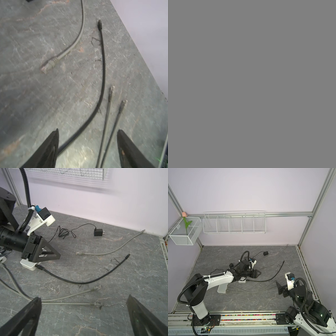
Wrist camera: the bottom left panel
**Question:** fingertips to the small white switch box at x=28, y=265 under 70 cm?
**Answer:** Yes

